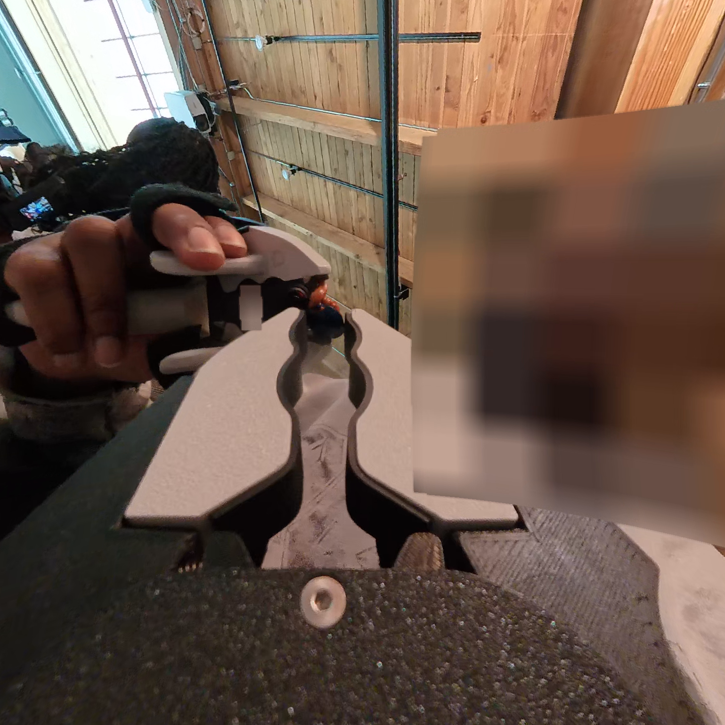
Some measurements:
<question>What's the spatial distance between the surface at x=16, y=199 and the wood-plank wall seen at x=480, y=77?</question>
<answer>279.4 cm.</answer>
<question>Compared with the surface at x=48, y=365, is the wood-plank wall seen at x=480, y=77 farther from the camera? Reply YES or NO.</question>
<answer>YES.</answer>
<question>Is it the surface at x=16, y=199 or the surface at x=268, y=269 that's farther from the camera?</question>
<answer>The surface at x=16, y=199.</answer>
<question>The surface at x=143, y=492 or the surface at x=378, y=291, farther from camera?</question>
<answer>The surface at x=378, y=291.</answer>
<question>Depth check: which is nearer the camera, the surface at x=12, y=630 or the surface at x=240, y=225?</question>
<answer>The surface at x=12, y=630.</answer>
